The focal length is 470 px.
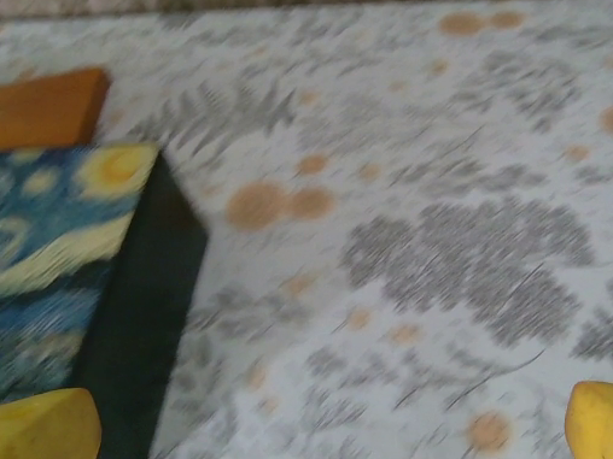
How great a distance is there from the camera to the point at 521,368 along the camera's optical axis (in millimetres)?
248

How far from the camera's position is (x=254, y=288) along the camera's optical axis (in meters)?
0.311

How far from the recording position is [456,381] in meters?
0.251

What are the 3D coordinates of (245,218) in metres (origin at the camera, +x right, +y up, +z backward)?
(-0.044, 0.008, -0.347)

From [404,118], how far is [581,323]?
0.661 ft

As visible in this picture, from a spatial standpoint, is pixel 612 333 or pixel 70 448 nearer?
pixel 70 448

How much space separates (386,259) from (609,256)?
13.5 centimetres

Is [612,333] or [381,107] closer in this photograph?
[612,333]

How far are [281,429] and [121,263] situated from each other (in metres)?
0.122

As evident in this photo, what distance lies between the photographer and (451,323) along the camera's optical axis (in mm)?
271

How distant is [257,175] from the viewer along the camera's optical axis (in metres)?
0.371

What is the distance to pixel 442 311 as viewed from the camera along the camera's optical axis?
276 mm

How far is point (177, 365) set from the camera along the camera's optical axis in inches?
11.40

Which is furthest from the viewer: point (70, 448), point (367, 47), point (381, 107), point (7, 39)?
point (7, 39)

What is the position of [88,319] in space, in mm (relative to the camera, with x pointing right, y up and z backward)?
(-98, -41, -216)

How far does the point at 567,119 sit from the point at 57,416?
0.372 meters

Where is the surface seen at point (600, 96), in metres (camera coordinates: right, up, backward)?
(0.227, 0.102, -0.350)

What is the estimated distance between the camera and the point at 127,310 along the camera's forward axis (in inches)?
9.47

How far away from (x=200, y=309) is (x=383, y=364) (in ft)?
0.404

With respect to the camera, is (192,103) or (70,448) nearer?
(70,448)

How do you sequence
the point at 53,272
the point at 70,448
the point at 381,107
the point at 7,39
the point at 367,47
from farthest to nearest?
the point at 7,39
the point at 367,47
the point at 381,107
the point at 53,272
the point at 70,448

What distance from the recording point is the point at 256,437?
0.256 meters

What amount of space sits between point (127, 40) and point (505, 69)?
0.404 m
